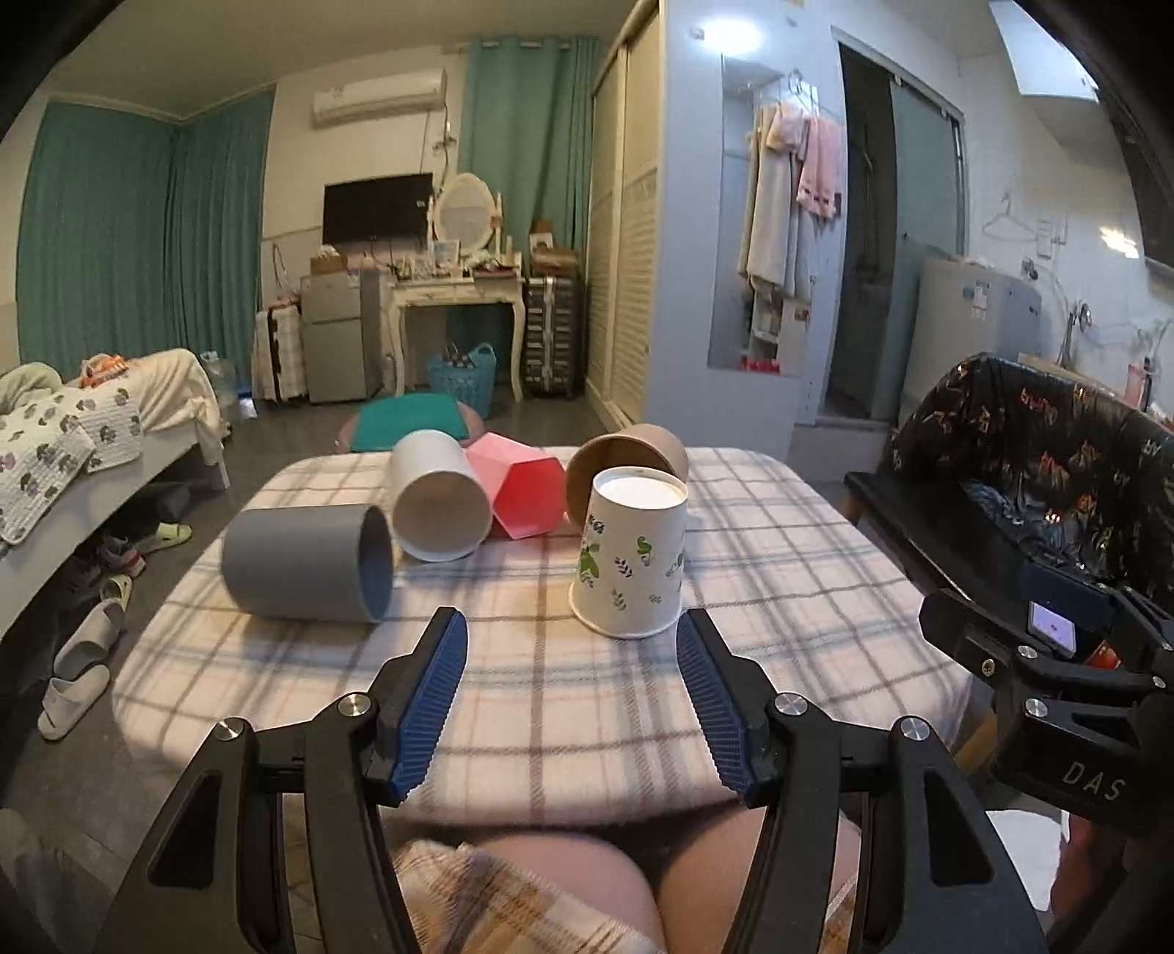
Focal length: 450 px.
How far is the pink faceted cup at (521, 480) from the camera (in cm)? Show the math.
Real size ~ 5.7 cm
Edge pixels: (489, 495), (560, 463)
Apparent size = sqrt((560 - 489)**2 + (495 - 463)**2) = 78 px
Depth = focal length * real size / apparent size = 450 * 5.7 / 78 = 32.9 cm
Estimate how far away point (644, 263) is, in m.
1.400
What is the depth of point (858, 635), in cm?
24.3
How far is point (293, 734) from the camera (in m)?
0.065
